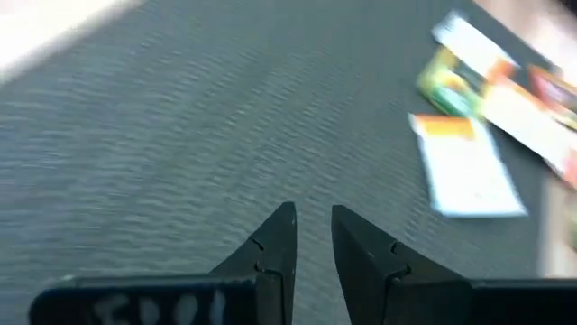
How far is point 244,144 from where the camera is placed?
17.9 cm

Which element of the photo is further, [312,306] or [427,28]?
[427,28]

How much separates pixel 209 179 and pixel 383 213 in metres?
0.113

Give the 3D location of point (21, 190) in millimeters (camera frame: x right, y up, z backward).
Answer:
(-125, -11, -133)

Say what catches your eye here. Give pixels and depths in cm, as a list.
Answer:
- tea packets [469,162]: 23.1 cm

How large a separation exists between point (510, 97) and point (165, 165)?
327mm

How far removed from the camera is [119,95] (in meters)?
0.165

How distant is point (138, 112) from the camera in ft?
0.540

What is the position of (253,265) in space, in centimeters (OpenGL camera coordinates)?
(-0.8, -2.1, -6.2)

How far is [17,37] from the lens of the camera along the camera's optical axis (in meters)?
0.158

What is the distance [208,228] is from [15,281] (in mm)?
80

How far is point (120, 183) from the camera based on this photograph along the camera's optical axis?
0.485 ft

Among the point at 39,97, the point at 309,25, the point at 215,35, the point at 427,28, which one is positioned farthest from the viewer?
the point at 427,28

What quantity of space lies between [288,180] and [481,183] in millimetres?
158

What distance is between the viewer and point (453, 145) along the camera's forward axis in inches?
9.21

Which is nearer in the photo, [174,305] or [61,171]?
[174,305]

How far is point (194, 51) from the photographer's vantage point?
0.192 metres

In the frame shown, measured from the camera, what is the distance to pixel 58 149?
14.4 centimetres
